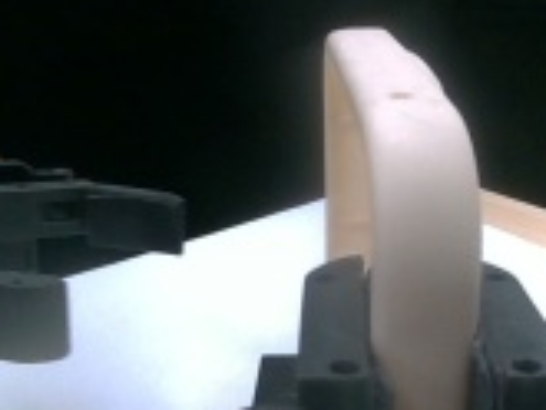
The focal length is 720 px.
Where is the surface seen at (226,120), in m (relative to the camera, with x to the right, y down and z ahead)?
(-0.090, -0.170, 1.515)

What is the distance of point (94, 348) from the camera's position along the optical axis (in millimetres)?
450

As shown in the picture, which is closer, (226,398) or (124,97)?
(226,398)

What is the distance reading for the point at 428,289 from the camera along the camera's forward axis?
0.078 metres

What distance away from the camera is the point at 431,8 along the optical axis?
4.965 feet

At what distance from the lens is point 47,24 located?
1.285m

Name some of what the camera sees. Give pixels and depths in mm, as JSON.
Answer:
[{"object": "case", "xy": [402, 259], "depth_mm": 77}]

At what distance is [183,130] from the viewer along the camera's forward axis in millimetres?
1472

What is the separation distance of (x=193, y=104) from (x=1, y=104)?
357 mm

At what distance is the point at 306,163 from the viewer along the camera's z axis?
163.8cm

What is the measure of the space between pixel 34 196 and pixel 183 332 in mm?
195

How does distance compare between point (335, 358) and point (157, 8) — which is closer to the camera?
point (335, 358)

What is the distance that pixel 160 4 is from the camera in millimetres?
1385

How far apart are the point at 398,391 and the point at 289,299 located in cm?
40.0

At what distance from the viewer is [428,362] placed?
7.9cm

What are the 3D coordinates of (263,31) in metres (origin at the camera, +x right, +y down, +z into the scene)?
(-0.015, -0.350, 1.510)

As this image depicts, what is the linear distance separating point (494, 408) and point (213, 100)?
1440mm

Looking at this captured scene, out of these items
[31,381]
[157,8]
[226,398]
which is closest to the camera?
[226,398]
